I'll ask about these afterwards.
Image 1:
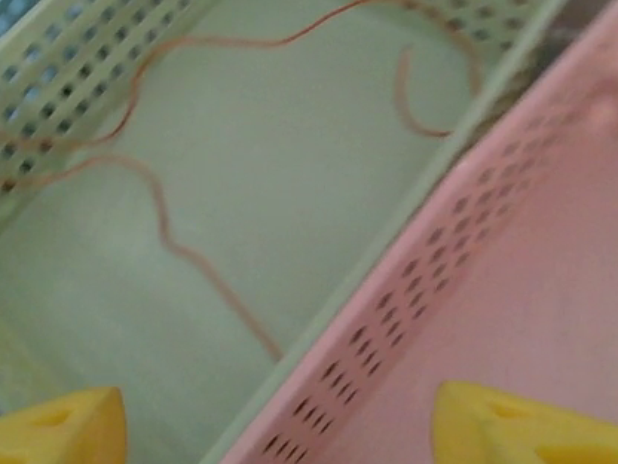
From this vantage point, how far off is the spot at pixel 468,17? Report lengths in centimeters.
28.4
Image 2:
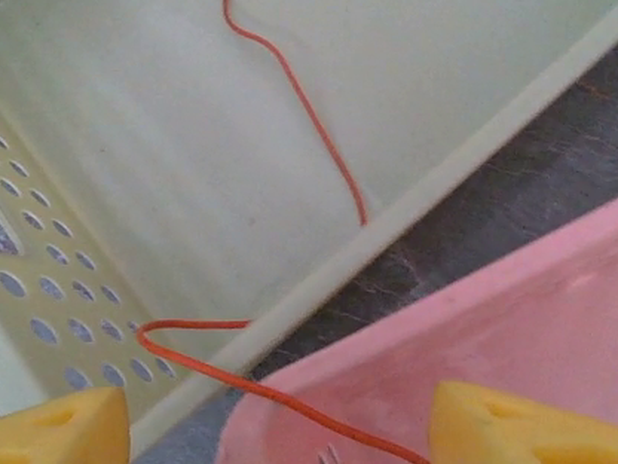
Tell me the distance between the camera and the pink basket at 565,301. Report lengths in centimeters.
18.1
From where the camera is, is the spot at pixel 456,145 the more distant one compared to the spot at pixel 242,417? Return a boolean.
true
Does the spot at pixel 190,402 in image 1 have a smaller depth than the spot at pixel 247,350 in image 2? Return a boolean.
false
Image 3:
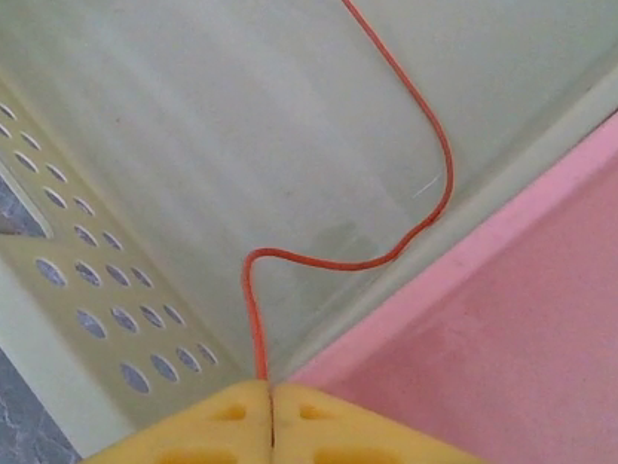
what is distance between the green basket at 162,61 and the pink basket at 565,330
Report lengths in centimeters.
15.5
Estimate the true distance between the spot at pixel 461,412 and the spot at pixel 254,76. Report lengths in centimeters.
12.3
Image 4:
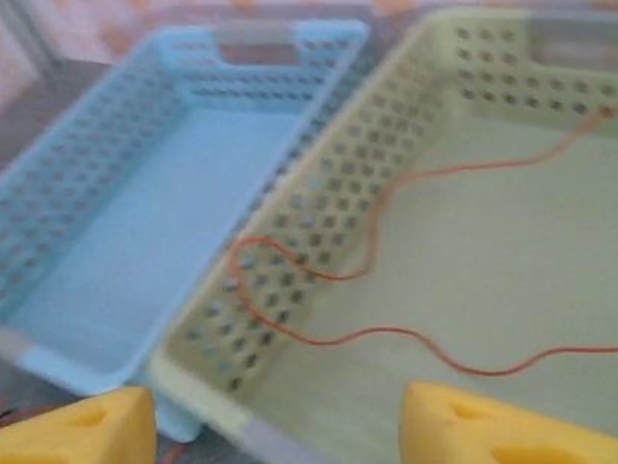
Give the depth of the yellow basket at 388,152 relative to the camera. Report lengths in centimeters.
36.9
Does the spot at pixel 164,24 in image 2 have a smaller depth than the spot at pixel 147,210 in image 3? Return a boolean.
false
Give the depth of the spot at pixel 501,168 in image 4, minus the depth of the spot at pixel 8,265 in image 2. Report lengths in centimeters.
23.3
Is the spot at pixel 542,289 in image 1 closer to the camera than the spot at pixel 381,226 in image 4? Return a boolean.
true
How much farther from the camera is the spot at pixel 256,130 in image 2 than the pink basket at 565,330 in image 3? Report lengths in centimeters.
3.3
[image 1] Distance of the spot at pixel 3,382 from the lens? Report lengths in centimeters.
24.3
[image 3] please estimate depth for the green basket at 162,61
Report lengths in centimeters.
19.7
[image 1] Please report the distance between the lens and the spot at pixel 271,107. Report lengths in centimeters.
31.9
